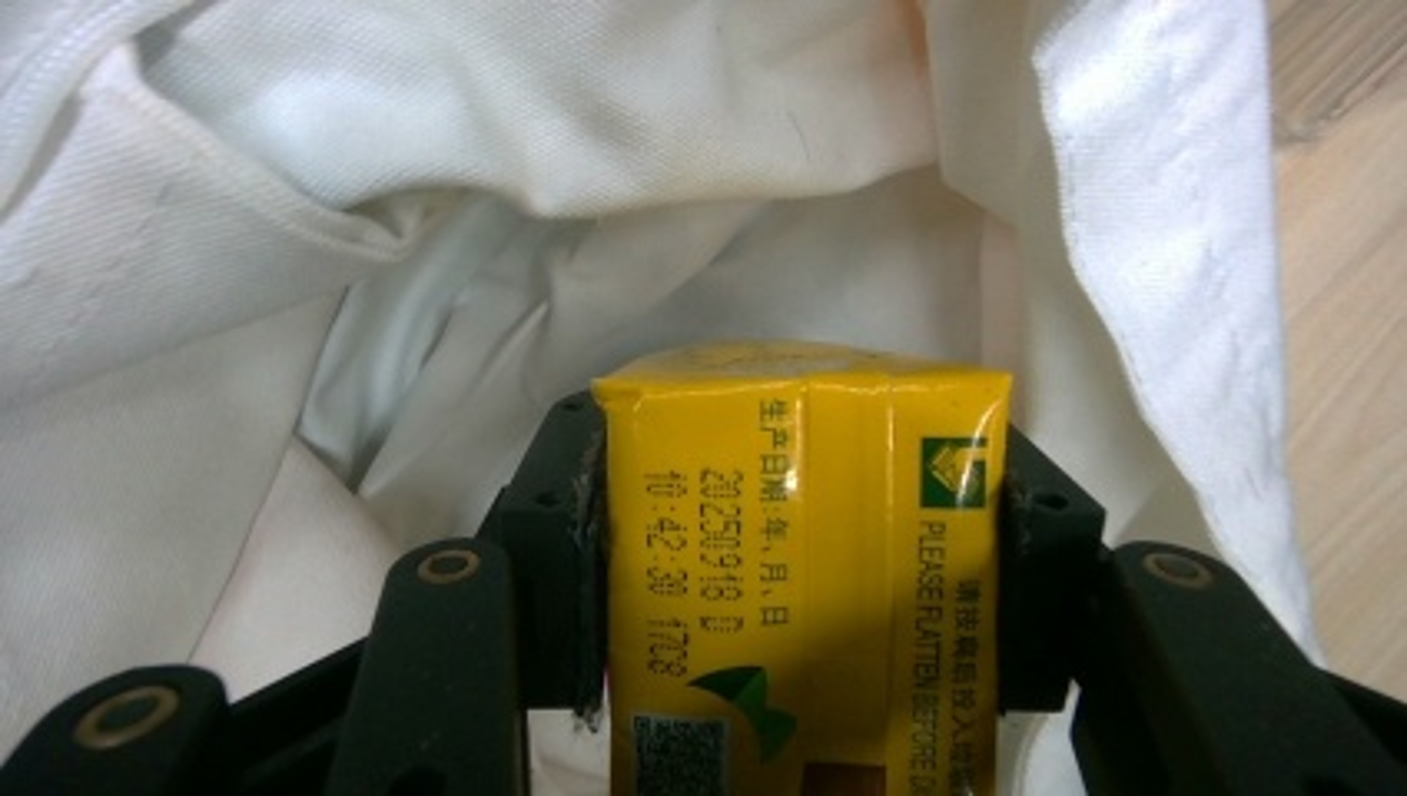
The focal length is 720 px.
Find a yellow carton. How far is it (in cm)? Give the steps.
Location: (804, 456)
Edge pixels: (612, 568), (993, 568)
Apparent size = 993 - 612 = 381 px
Real size ≈ 3.9 cm
Distance = focal length × real size / apparent size = 720 × 3.9 / 381 = 7.4 cm
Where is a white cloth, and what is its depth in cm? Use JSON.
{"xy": [373, 207], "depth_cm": 10.5}
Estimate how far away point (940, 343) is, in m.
0.19
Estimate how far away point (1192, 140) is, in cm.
10.5
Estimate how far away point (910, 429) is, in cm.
7.1
